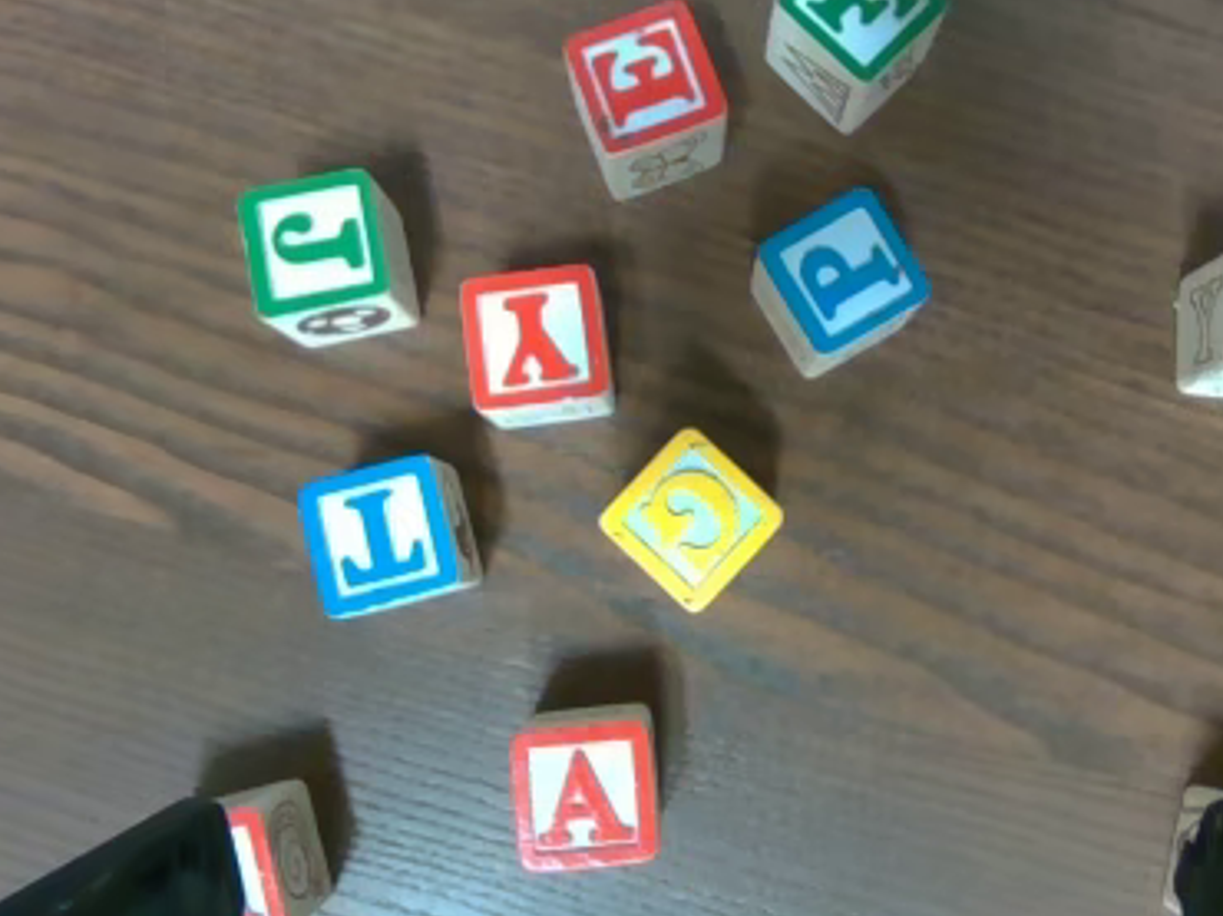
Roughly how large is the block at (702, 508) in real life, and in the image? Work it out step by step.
True size ≈ 3.0 cm
Edges: (644, 571), (739, 469)
Size in pixels = √((739 - 644)² + (571 - 469)²) = 139 px
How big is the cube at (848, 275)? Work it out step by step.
True size ≈ 3.5 cm
Edges: (771, 322), (904, 242)
Size in pixels = √((904 - 771)² + (322 - 242)²) = 155 px
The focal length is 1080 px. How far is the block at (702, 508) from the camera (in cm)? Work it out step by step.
Depth = focal length × true size / size in pixels = 1080 × 3.0 / 139 = 23.3 cm
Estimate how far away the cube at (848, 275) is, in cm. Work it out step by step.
Depth = focal length × true size / size in pixels = 1080 × 3.5 / 155 = 24.4 cm
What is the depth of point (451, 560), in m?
0.23
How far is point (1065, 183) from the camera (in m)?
0.27
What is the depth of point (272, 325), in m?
0.27
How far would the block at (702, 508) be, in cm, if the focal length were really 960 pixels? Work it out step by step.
Depth = focal length × true size / size in pixels = 960 × 3.0 / 139 = 20.7 cm
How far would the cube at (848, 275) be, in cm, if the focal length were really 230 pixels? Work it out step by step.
Depth = focal length × true size / size in pixels = 230 × 3.5 / 155 = 5.2 cm
